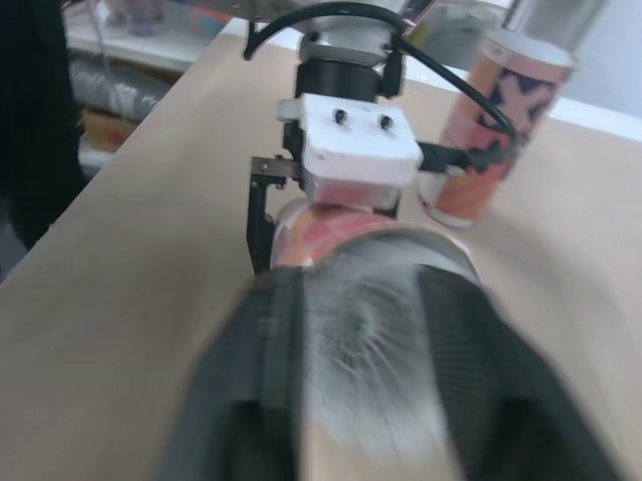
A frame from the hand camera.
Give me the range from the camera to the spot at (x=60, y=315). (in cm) 22.4 cm
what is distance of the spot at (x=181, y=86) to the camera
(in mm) 434 mm
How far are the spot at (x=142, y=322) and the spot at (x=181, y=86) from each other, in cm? 30.5 cm
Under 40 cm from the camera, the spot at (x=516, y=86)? Yes
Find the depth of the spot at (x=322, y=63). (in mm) 206 mm
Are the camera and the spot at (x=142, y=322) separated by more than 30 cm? No
